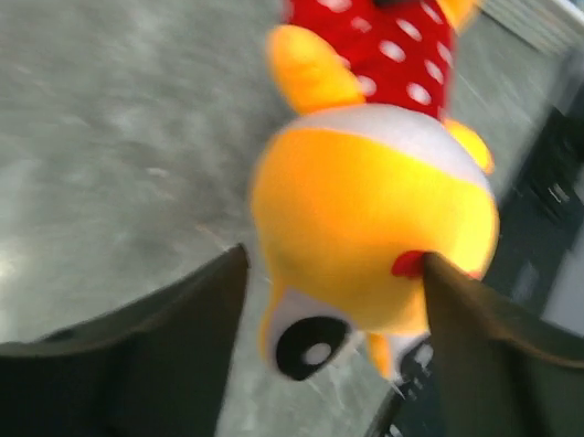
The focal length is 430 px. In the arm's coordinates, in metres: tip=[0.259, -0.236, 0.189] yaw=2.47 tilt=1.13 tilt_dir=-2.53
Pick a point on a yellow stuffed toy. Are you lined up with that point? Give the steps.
Yellow stuffed toy: at (371, 183)
Where the gripper would land if lowered straight down: (334, 259)
Gap right in the image ≈ 0.003 m
Gap up in the image ≈ 0.024 m
Image right, in the arm's axes = (cos(yaw), sin(yaw)) = (cos(2.47), sin(2.47)) = (-0.783, 0.622)
Image up, in the arm's axes = (-sin(yaw), cos(yaw)) = (-0.622, -0.783)
Move = gap right * image right + gap up * image up = 0.003 * (-0.783, 0.622) + 0.024 * (-0.622, -0.783) = (-0.017, -0.017) m
Goal = tip + move = (0.259, -0.236) + (-0.017, -0.017) = (0.242, -0.253) m
Length of the move = sqrt((-0.017)^2 + (-0.017)^2) = 0.024 m
Lined up (within 0.02 m)? 0.024 >= 0.02, so no
